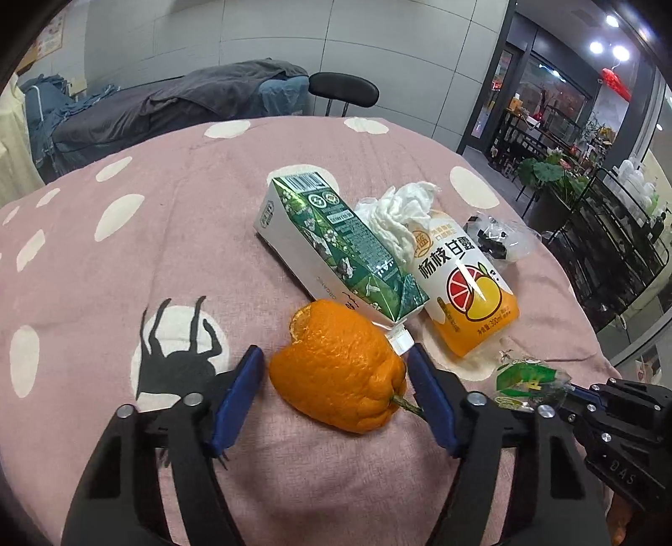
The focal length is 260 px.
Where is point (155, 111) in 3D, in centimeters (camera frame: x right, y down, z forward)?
(-53.5, -50.0, 48.5)

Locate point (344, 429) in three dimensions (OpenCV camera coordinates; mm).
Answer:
(3, 72, 111)

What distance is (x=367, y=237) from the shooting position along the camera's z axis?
6.28 inches

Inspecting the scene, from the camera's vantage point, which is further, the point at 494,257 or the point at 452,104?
the point at 452,104

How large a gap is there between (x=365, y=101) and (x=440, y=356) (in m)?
1.044

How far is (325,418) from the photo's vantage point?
10.2cm

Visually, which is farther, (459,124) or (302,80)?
(459,124)

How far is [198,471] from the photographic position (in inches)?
1.69

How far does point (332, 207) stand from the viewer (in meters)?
0.158

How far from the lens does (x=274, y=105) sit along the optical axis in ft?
2.162

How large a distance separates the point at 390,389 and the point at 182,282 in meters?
0.141

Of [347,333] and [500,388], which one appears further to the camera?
[500,388]

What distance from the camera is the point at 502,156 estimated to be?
299.0 centimetres

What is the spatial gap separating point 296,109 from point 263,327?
973 mm

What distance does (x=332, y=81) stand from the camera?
2.777 ft

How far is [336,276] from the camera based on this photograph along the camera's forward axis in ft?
0.475

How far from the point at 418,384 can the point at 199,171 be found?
273mm

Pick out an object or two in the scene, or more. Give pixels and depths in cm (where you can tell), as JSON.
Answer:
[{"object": "orange juice bottle", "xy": [462, 286], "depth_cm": 15.3}, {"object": "pink spotted tablecloth", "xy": [126, 261], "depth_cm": 15.6}, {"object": "orange peel", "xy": [340, 370], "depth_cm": 9.4}, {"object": "black rack", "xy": [609, 235]}, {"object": "crumpled white tissue", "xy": [399, 214], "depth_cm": 17.2}, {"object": "green carton", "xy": [336, 248], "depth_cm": 14.4}]
